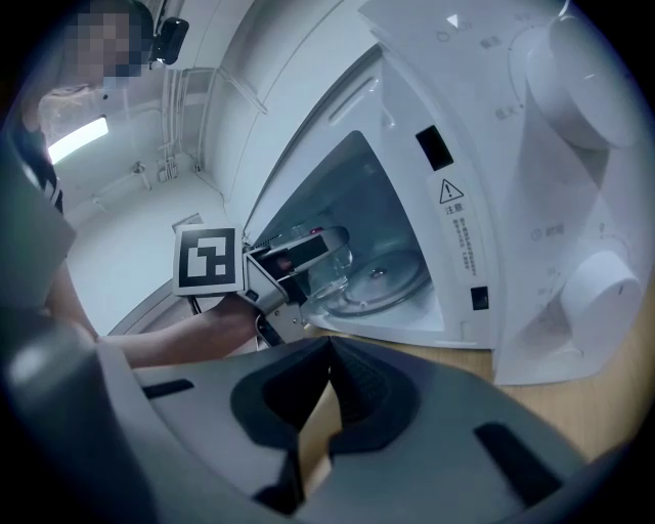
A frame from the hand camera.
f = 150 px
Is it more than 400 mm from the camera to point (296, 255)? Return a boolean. False
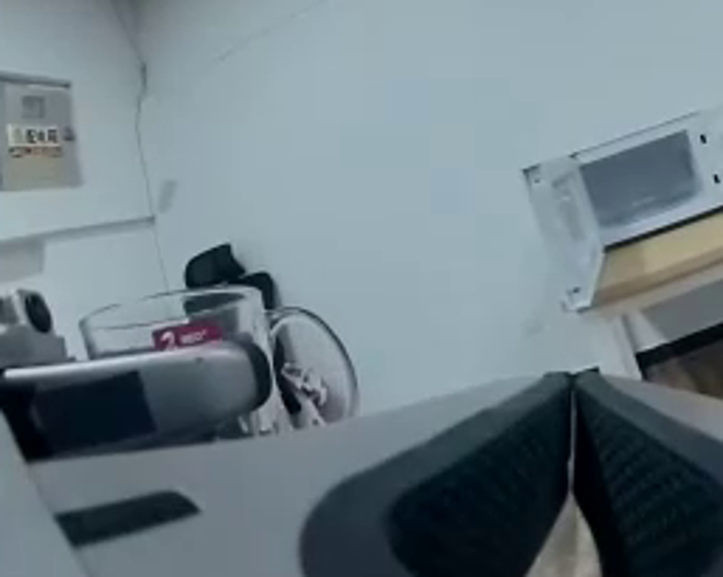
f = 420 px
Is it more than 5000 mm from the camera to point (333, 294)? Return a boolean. False
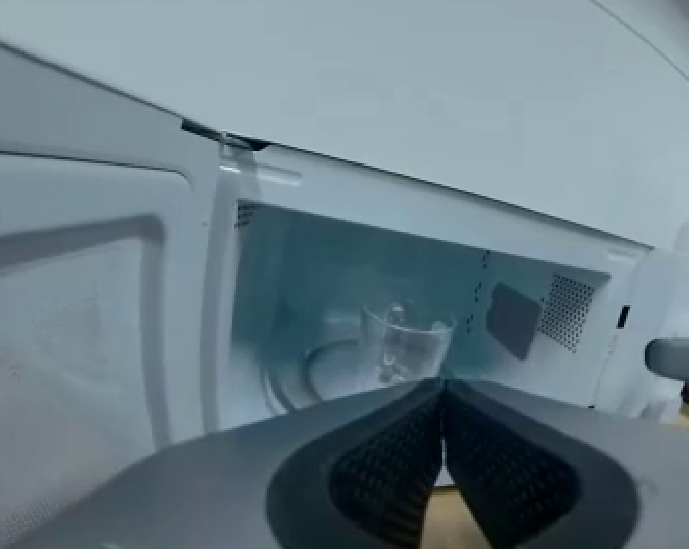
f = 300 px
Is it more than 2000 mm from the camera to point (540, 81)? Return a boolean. False
